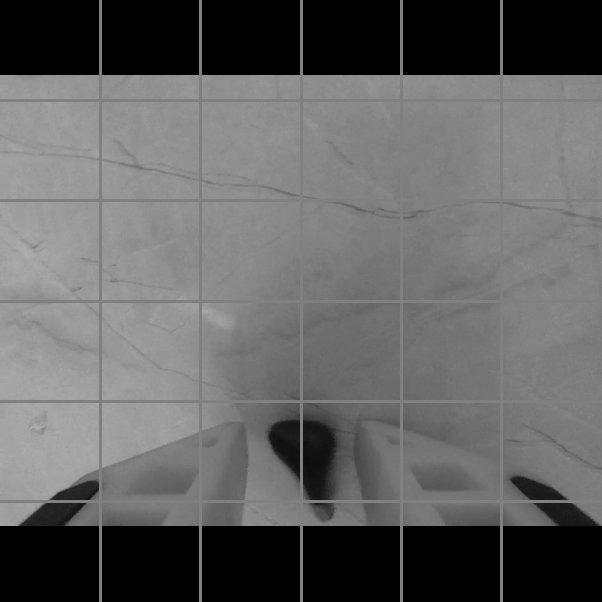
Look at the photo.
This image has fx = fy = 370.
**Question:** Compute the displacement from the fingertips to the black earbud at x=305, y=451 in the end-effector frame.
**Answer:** 1 mm to the right, 0 mm down, 3 mm back

